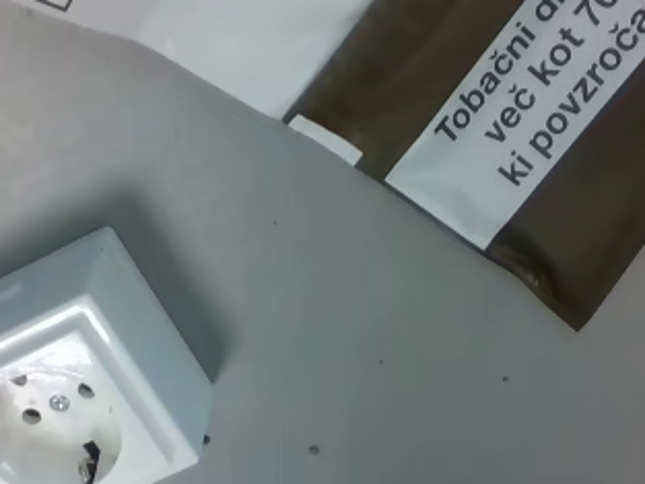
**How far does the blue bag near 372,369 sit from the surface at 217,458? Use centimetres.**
I can't answer that: there isn't a blue bag in the photo.

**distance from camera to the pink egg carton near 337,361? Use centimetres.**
No pink egg carton in view, so I can't say.

